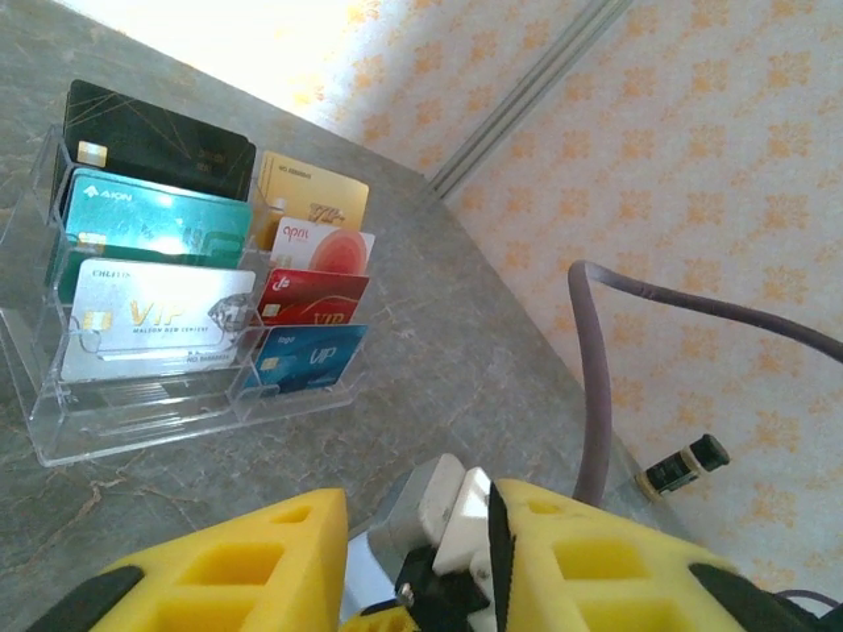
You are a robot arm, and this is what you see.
An arrow in the image starts at the gold card near (306, 191) and ends at the blue credit card near (124, 217). Ignoring vertical movement, which way does it point, right or left?
A) right
B) left
B
In the camera view, does sliding the red VIP card near (299, 296) toward the blue credit card near (124, 217) mean moving it left or right?
A) right
B) left
B
